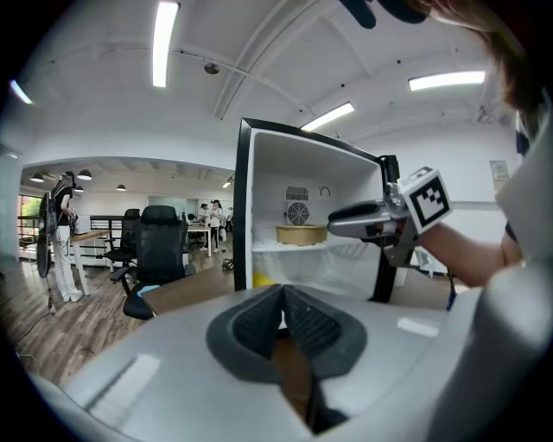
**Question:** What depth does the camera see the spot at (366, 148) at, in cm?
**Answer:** About 270.1 centimetres

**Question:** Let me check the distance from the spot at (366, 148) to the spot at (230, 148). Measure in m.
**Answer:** About 3.446 metres

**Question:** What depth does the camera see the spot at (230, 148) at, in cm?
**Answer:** About 288.0 centimetres

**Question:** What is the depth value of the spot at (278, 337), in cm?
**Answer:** About 25.7 centimetres

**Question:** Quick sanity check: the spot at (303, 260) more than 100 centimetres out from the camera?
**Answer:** No

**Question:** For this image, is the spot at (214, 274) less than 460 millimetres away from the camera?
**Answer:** No

